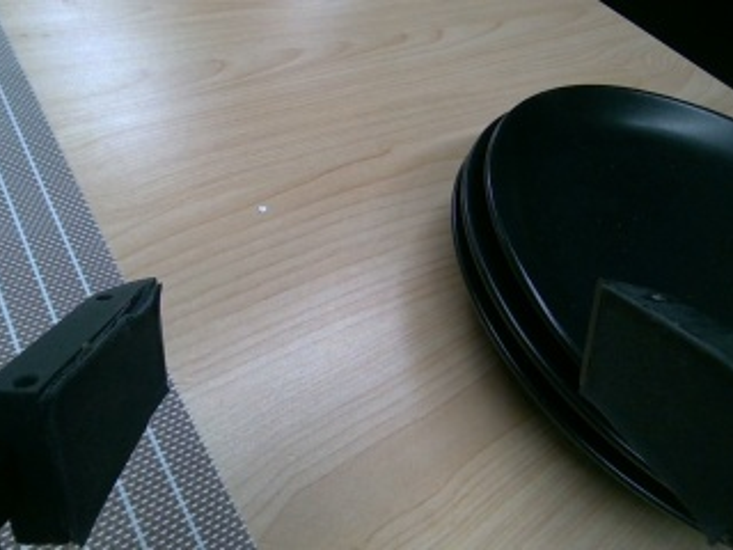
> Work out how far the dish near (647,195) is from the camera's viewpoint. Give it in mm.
234 mm
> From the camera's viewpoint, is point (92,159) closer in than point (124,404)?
Nope
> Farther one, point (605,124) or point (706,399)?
Point (605,124)
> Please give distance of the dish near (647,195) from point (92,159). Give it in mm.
246 mm
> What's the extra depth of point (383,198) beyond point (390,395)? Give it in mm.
60 mm
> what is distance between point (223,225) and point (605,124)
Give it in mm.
190 mm
